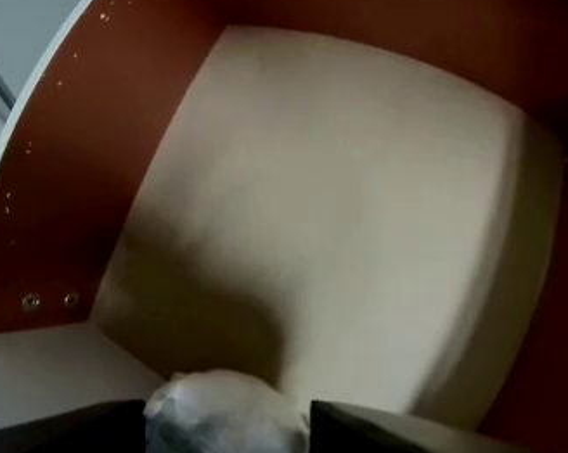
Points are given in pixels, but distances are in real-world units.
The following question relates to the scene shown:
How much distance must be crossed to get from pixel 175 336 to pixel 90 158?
12.5cm

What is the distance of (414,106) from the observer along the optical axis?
0.16 meters

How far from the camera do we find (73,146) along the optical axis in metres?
0.11

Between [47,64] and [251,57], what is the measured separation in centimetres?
13.9

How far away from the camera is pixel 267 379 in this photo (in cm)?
13.8

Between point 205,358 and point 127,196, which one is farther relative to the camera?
point 127,196

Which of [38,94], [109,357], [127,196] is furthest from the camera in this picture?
[127,196]

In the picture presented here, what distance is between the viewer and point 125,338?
0.15m

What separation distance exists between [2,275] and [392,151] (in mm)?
232

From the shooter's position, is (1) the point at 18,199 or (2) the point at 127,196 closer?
(1) the point at 18,199

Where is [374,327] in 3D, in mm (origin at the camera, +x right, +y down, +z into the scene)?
(52, 54, 139)

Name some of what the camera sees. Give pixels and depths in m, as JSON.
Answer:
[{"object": "open drawer", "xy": [61, 149], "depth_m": 0.107}]

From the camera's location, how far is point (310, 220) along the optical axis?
0.15 meters

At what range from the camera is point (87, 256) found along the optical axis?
0.15m

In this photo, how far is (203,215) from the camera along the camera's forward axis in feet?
0.54

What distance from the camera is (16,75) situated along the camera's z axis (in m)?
0.19

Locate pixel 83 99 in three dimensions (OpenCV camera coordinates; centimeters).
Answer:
(-10.1, -7.3, 11.1)

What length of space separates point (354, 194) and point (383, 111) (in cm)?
6.0
